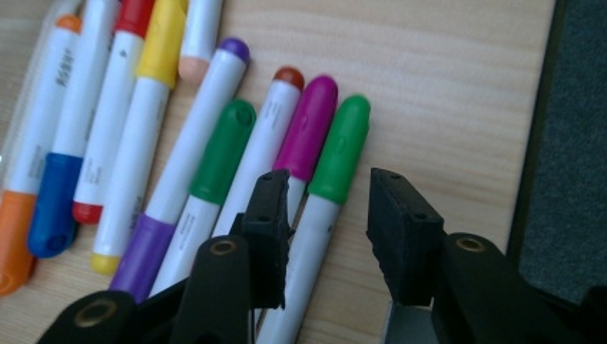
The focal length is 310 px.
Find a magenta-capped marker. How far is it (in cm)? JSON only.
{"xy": [308, 129], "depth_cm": 13.4}
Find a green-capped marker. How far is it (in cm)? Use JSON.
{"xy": [337, 162], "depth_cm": 13.1}
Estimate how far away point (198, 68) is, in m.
0.15
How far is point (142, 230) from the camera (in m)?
0.13
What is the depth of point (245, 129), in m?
0.14
